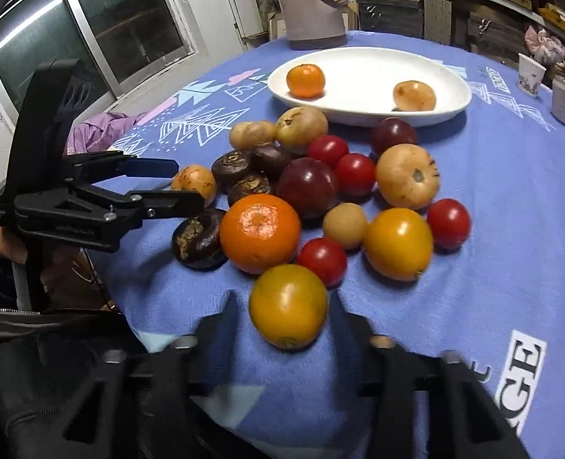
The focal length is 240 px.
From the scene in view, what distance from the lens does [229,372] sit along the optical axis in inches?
4.30

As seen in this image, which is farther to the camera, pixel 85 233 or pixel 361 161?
pixel 361 161

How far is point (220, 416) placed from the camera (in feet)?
0.313

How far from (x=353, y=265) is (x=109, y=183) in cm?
33.5

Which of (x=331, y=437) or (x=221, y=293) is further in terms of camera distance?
(x=221, y=293)

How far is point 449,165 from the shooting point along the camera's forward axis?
0.165 meters

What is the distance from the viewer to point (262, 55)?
0.503m

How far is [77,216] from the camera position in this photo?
89mm

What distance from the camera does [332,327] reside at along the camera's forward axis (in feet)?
0.339

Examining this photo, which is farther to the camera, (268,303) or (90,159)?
(90,159)

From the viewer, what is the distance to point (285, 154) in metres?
0.166

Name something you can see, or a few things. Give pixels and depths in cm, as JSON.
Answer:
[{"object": "small red tomato", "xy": [322, 260], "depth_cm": 11.9}, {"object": "yellow-orange tomato", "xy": [288, 306], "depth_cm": 9.5}]

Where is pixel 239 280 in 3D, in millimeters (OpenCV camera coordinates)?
(-26, 31, 143)

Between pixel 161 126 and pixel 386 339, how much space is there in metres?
0.426

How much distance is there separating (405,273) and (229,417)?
11.7 centimetres

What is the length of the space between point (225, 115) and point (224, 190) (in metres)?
0.169

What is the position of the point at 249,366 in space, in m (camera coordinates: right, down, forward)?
(-0.017, 0.071, 0.110)

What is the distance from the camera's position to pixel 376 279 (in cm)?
12.7
